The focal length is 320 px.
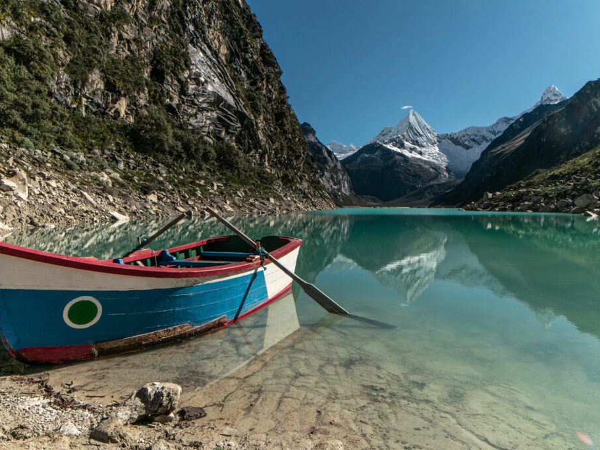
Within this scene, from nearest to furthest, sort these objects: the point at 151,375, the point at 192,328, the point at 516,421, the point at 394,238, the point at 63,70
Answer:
the point at 516,421 < the point at 151,375 < the point at 192,328 < the point at 394,238 < the point at 63,70

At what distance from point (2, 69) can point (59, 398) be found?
4069 cm

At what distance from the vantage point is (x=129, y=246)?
17.9m

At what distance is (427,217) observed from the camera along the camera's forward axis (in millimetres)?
63139

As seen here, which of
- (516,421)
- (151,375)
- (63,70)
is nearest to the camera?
(516,421)

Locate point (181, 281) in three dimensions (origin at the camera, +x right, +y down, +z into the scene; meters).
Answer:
(-2.36, 1.12, 6.41)

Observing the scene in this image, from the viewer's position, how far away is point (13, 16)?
123ft

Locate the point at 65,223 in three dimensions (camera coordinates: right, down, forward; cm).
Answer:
(-1837, -10, 2524)

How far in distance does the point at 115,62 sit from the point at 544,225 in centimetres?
6507

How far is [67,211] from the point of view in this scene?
2654 centimetres

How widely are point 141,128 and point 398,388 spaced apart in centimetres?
5540

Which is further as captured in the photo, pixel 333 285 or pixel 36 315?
pixel 333 285

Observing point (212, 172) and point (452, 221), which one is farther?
point (212, 172)

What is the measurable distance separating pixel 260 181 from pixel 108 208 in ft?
136

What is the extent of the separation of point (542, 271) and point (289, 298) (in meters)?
12.0

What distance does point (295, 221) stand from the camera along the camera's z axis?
150 feet

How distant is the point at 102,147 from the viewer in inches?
1659

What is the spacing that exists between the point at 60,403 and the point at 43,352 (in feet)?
5.00

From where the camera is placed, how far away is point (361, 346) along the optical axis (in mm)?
6909

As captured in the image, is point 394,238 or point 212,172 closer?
point 394,238

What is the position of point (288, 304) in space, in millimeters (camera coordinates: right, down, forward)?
(-356, 2495, 10120)

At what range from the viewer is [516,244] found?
907 inches

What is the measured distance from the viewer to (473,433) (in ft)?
13.8
